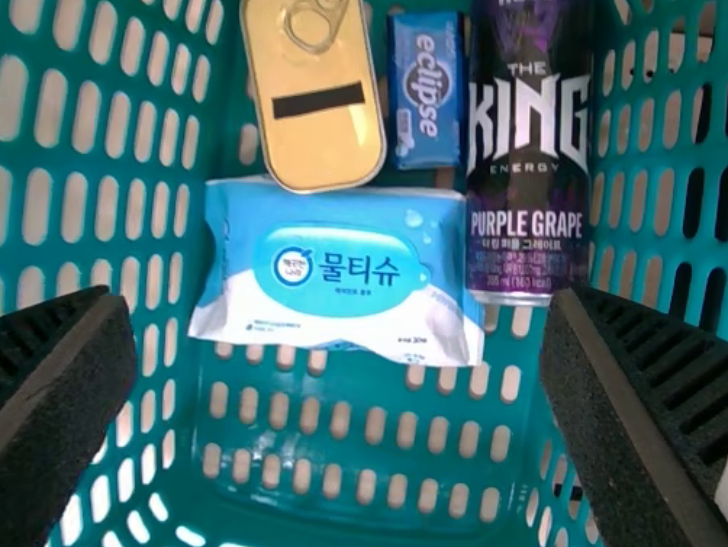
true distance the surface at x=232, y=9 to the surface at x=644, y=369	27.6 cm
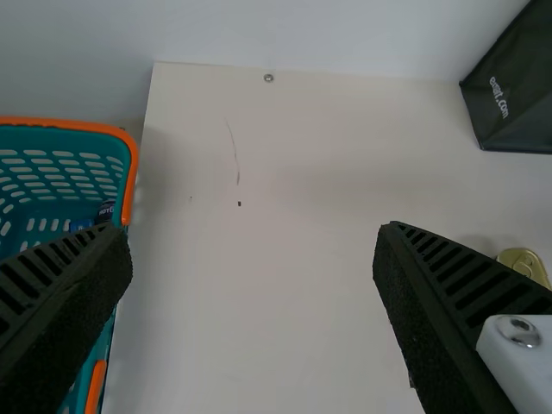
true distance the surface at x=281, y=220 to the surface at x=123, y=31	32.8 cm
